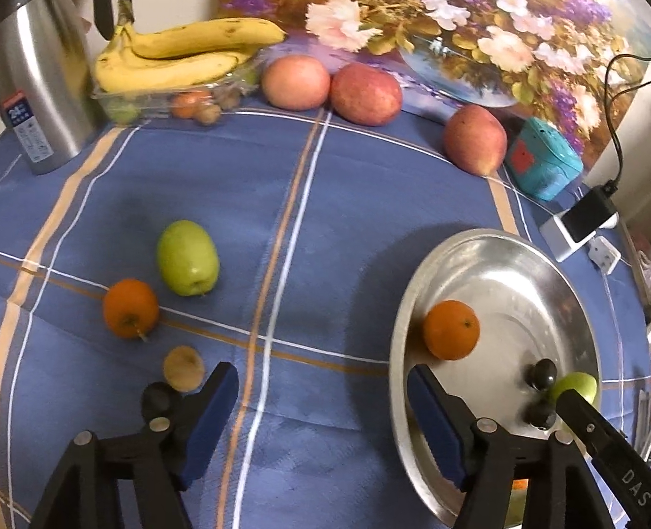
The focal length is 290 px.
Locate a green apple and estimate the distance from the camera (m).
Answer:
[187,264], 0.151 m

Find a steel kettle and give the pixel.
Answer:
(40, 85)

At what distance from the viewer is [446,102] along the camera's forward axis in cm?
30.6

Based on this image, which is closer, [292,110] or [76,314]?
[76,314]

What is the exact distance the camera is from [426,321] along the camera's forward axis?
0.173 meters

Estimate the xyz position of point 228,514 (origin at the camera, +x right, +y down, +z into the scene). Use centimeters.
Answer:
(-5.6, 14.1, 11.2)

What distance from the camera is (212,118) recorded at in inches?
9.55

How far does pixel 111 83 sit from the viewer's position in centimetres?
18.9

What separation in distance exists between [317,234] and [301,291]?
0.152 feet

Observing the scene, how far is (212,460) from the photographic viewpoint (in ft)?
0.417

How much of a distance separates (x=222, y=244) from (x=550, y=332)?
295 mm

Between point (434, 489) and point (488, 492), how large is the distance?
0.108 metres

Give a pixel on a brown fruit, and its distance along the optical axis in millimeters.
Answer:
[182,368], 136 millimeters

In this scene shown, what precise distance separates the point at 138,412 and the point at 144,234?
12.7cm

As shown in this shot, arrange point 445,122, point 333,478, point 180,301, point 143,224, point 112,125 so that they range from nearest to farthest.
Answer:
point 333,478 → point 180,301 → point 143,224 → point 112,125 → point 445,122

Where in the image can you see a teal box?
[543, 160]

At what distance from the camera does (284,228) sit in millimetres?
206

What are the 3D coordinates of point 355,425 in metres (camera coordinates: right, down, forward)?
(0.018, 0.095, 0.151)

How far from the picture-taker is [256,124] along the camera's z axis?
0.260 meters

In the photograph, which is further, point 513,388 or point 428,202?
point 428,202

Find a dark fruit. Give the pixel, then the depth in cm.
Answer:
(157, 400), 12.0 cm

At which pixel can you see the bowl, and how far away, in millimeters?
(397, 381), 137 millimeters

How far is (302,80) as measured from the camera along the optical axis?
9.80 inches
